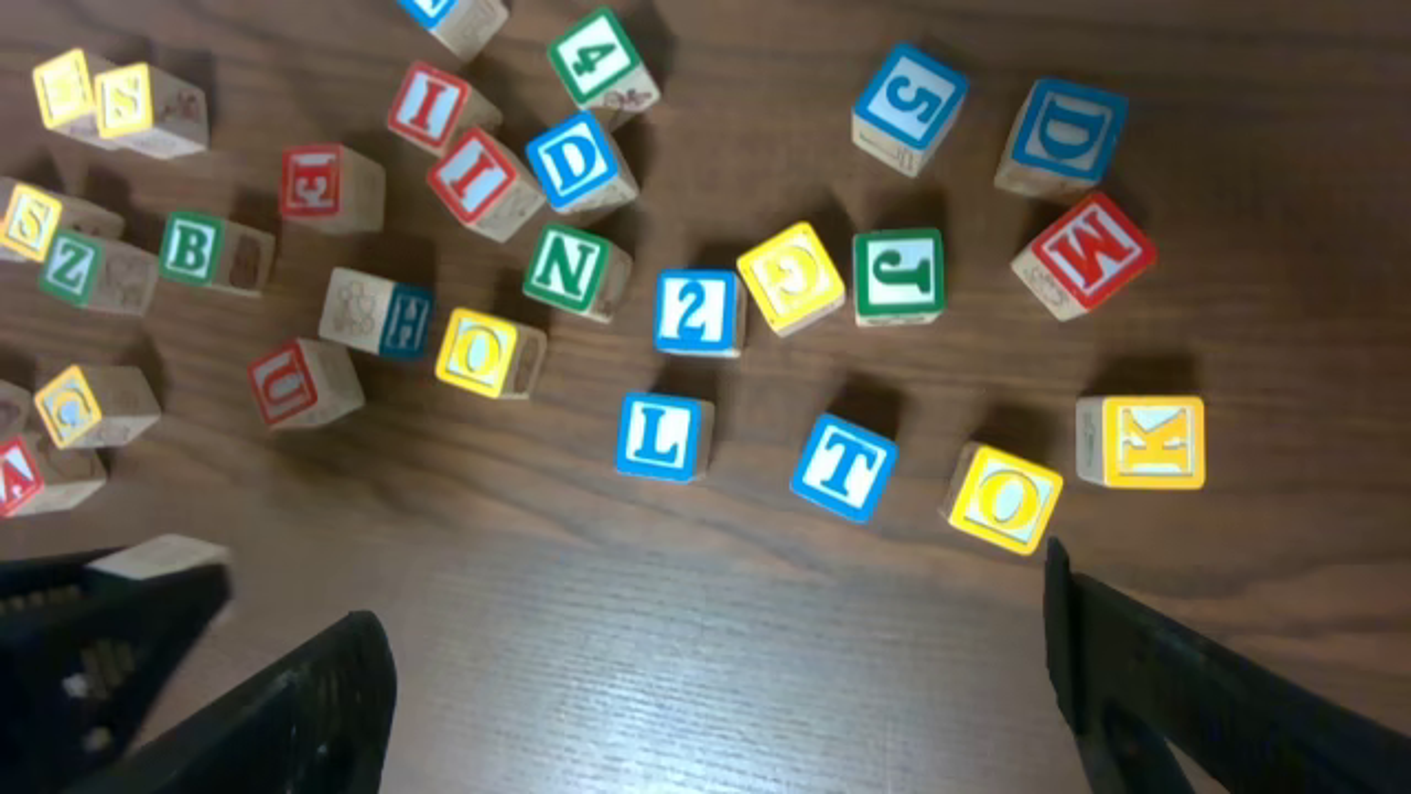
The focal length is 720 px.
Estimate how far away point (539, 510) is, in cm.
30.9
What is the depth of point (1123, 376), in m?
0.263
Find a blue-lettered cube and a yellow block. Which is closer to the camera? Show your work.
Blue-lettered cube: pixel (849, 455), depth ≈ 25.3 cm
Yellow block: pixel (481, 338), depth ≈ 28.3 cm
Compare the depths: 25.3 < 28.3
Answer: blue-lettered cube
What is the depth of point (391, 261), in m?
0.327
